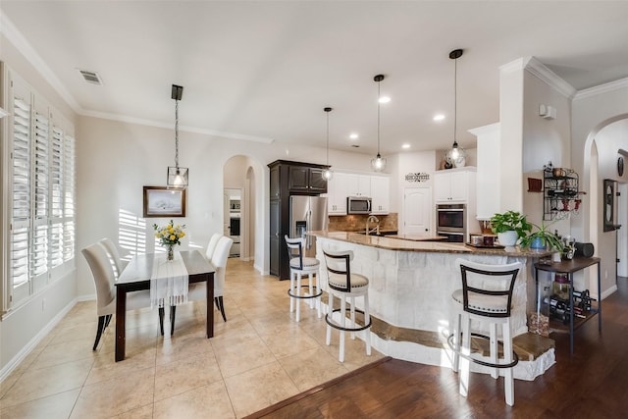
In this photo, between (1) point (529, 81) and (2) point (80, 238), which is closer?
(1) point (529, 81)

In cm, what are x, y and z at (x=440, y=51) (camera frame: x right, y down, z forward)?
(117, -146, 244)

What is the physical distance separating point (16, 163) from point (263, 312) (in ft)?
9.68

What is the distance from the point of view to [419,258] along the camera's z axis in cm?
257

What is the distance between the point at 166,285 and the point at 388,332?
225 cm

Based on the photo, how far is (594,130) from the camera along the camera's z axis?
3264 millimetres

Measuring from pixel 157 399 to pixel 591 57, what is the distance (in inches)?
191

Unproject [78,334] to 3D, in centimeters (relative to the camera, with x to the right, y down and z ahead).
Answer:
(-264, 139, 294)

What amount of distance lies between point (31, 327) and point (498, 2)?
4958 millimetres

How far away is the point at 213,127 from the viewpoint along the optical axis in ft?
15.6

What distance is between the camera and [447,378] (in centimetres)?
218

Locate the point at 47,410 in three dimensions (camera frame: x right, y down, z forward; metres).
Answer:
(-1.86, 1.41, 1.84)

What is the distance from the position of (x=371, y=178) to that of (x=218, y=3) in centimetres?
524

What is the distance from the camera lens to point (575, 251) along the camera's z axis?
3.06 m

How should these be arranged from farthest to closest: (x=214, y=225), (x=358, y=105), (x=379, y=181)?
1. (x=379, y=181)
2. (x=214, y=225)
3. (x=358, y=105)

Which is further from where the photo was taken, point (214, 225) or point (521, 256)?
point (214, 225)

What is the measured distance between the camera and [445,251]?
2.30 metres

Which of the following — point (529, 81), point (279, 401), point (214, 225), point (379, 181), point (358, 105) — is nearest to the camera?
point (279, 401)

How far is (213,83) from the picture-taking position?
123 inches

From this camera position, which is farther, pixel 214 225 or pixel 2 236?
pixel 214 225

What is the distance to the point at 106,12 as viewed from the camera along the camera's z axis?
6.46 feet

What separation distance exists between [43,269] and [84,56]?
2.29 meters

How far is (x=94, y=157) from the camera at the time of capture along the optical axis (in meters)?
4.11
